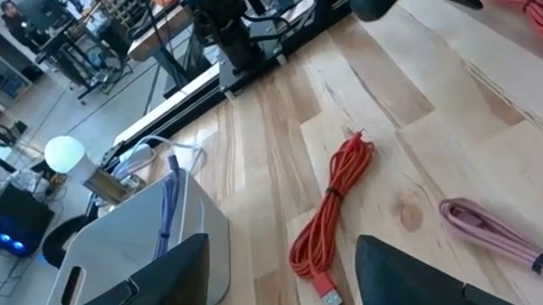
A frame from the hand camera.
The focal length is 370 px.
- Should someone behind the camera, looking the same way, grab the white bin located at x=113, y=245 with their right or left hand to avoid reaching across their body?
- Left.
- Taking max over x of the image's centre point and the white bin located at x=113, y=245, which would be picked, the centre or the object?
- The centre.
